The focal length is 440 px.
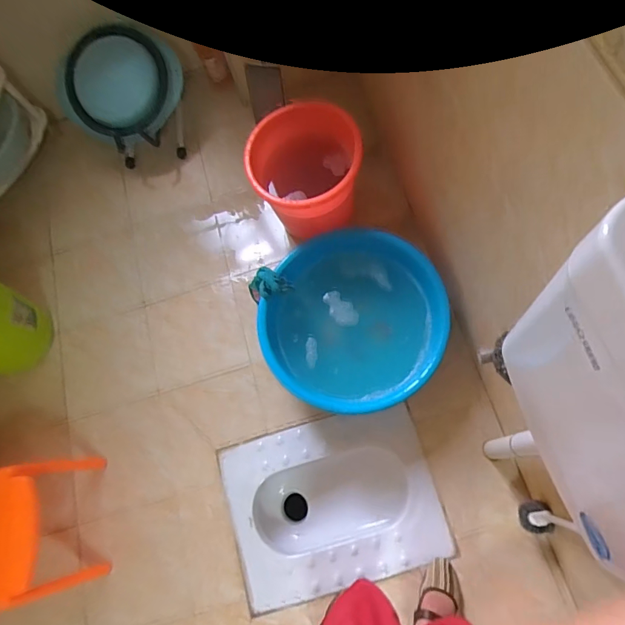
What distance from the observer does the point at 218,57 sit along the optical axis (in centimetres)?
158.1

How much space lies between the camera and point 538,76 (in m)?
0.553

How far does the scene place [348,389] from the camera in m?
1.181

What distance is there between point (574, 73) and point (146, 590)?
4.620 ft

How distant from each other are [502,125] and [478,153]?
0.116m

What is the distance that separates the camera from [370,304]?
49.14 inches

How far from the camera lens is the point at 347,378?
3.917 ft

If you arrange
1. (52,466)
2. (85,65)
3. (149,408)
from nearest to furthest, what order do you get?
1. (52,466)
2. (149,408)
3. (85,65)

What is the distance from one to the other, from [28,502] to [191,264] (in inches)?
31.23

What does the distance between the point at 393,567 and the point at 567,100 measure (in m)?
1.091

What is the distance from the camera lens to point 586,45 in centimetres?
46.1

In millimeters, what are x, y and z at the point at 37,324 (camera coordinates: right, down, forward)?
(-857, 39, 1387)

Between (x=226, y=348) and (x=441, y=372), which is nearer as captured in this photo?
(x=441, y=372)

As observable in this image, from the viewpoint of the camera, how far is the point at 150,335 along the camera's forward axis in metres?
1.406

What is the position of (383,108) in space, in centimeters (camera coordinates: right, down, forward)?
(21.1, -60.5, 131.5)

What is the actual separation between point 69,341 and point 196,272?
0.465 metres

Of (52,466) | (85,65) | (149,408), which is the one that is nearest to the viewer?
(52,466)

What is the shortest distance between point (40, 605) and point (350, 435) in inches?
36.01

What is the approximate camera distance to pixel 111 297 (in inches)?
57.46

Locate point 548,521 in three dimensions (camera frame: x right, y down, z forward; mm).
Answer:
(518, 459, 975)

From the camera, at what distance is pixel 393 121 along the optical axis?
128.2 centimetres

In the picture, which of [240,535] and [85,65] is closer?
[240,535]

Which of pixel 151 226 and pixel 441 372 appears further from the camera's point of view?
pixel 151 226
